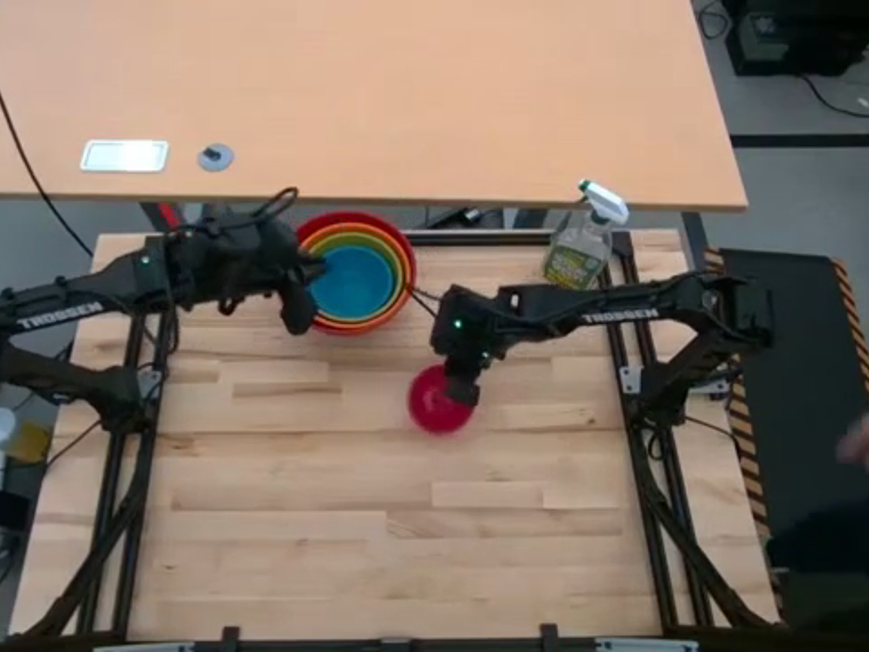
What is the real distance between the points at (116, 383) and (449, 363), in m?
0.525
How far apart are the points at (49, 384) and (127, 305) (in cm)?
22.8
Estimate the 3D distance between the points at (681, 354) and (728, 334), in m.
0.172
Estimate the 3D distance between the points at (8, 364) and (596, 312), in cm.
75.1
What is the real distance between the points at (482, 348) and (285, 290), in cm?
31.2
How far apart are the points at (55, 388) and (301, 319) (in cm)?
37.3
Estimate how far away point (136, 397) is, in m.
0.916
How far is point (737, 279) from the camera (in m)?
0.702
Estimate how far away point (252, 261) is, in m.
0.750
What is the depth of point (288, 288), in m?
0.781
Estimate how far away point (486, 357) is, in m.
0.892
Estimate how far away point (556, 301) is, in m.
0.768
